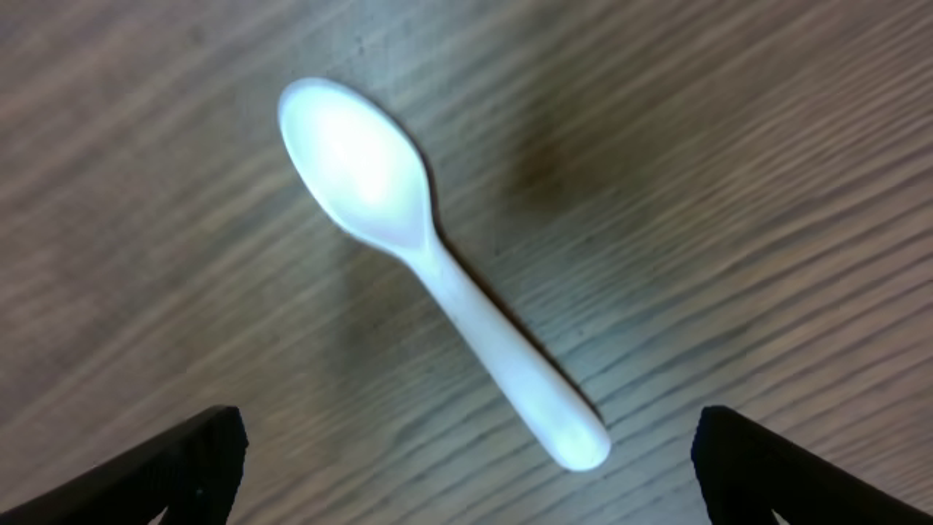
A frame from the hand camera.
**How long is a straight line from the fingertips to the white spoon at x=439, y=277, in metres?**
0.063

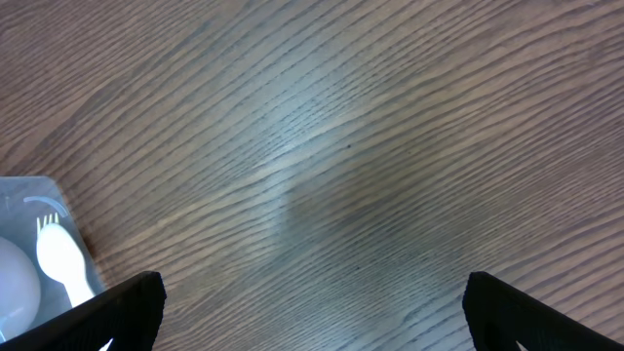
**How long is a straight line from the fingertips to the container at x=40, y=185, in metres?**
0.289

